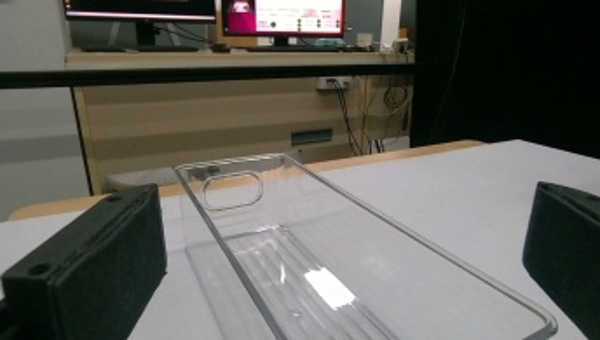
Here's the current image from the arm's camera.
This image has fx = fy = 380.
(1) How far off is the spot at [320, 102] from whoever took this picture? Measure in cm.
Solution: 167
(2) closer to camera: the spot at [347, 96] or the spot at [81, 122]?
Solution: spot at [81, 122]
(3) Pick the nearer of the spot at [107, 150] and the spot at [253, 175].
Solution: spot at [253, 175]
